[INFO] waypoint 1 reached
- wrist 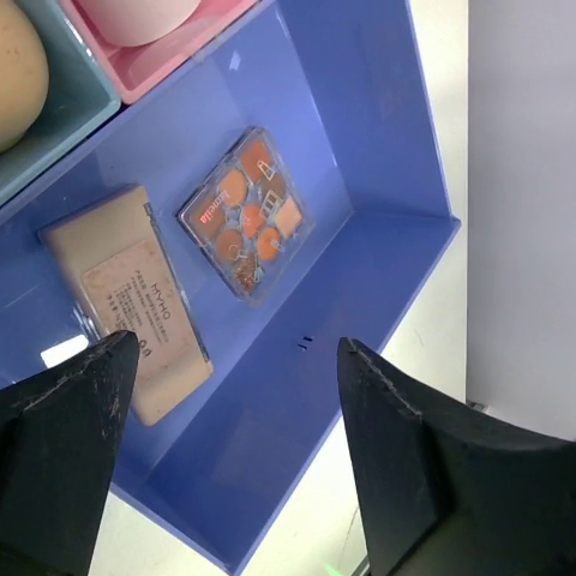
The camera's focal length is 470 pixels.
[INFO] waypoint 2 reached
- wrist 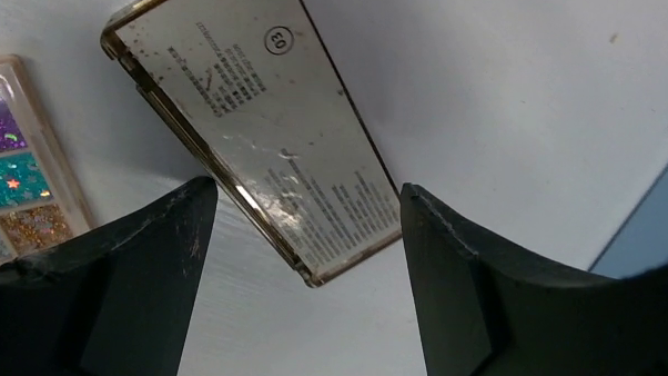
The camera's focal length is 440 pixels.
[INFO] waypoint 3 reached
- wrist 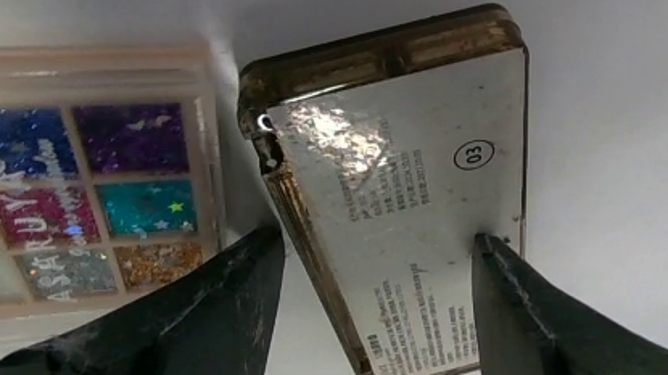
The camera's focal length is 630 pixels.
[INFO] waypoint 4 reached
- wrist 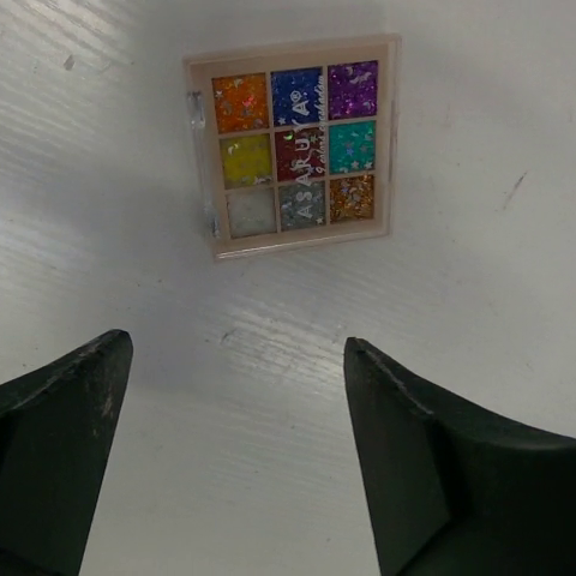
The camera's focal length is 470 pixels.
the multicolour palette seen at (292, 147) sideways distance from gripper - Right by 1.9 centimetres.
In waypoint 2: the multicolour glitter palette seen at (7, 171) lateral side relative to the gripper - Left.
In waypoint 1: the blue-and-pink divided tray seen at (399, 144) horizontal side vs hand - Right.
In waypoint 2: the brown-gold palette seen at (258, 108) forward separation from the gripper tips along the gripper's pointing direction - 0.9 centimetres.
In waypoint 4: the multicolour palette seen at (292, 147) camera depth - 16.6 centimetres.
